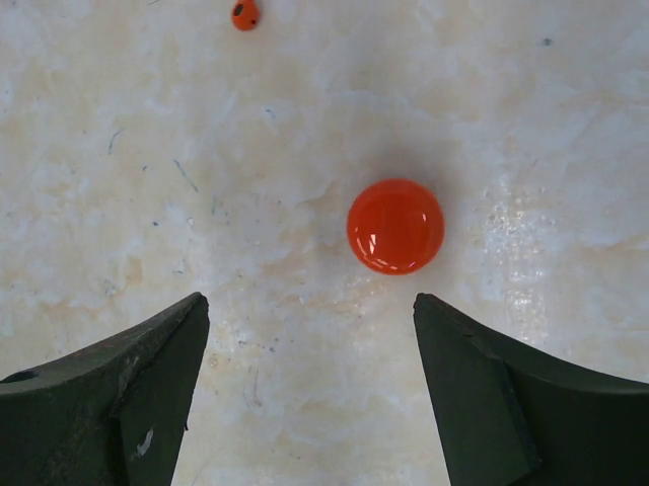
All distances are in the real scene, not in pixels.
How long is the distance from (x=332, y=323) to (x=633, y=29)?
0.20 meters

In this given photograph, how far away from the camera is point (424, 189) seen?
19.4 cm

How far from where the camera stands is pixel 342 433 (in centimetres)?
24.7

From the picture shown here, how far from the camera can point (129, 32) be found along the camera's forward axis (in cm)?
23.3

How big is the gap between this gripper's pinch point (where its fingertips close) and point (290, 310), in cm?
9.4

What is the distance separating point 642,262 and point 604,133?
0.212 ft

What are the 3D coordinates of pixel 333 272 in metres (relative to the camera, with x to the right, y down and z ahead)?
(0.005, 0.015, 0.229)

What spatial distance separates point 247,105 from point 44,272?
0.20 metres

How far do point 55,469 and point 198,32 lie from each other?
22.5cm

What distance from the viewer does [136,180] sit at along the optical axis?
0.822 ft

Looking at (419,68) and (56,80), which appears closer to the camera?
(419,68)

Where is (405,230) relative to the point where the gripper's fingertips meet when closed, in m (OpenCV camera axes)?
(0.043, -0.028, 0.043)

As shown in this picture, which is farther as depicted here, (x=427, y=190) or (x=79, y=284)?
(x=79, y=284)

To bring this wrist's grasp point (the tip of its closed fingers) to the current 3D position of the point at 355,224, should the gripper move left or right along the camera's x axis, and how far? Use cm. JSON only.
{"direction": "right", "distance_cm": 1.9}

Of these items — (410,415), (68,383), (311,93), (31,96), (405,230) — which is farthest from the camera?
(31,96)

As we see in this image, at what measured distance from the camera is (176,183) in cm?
24.4

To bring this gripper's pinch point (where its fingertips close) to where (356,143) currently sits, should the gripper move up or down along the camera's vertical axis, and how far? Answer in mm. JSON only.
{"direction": "up", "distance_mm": 75}

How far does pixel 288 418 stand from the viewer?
255 millimetres

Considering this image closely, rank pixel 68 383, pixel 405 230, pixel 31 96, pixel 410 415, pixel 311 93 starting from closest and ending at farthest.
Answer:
pixel 68 383
pixel 405 230
pixel 311 93
pixel 410 415
pixel 31 96

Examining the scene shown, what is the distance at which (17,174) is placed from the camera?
0.27m

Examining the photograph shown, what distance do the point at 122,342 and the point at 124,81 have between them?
0.20 meters

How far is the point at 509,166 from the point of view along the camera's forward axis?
0.20m

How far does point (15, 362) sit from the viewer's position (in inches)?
12.19

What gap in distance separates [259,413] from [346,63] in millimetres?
219

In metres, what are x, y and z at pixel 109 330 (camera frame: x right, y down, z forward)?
(-0.153, 0.060, 0.279)

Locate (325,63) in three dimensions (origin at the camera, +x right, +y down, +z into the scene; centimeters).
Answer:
(0.0, -9.6, 20.8)

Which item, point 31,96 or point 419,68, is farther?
point 31,96
